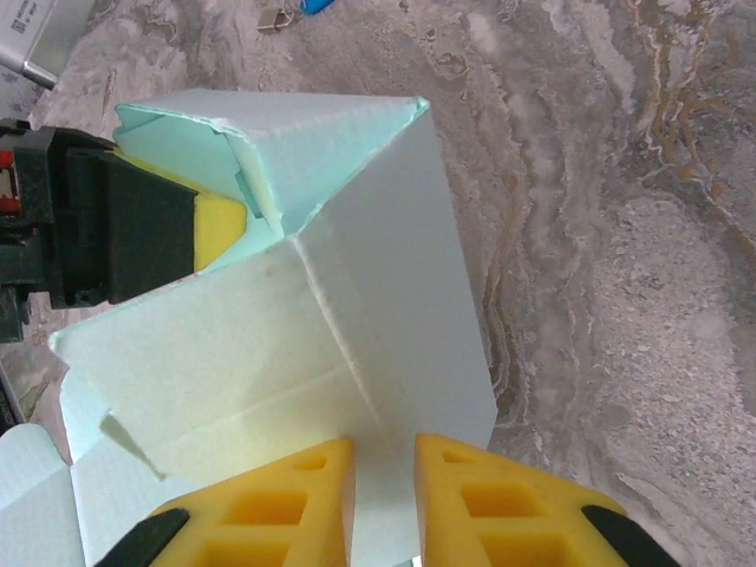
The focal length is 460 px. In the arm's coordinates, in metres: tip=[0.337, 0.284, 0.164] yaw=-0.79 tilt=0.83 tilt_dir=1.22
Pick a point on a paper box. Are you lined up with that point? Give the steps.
Paper box: at (332, 327)
Where the gripper would land if it went straight down: (384, 458)
Offset right in the image: about 0.001 m
Offset up in the image: about 0.023 m
Image right, in the arm's axes = (cos(yaw), sin(yaw)) = (cos(-0.79), sin(-0.79)) = (0.704, -0.710)
Image up, in the arm's axes = (-sin(yaw), cos(yaw)) = (0.710, 0.704)
Move = offset right * image right + offset up * image up = 0.001 * (0.704, -0.710) + 0.023 * (0.710, 0.704) = (0.017, 0.015) m
Target = tip + move = (0.337, 0.284) + (0.017, 0.015) = (0.354, 0.299) m
Length of the move = sqrt(0.017^2 + 0.015^2) = 0.023 m
Lined up (within 0.02 m)? 0.023 >= 0.02, so no
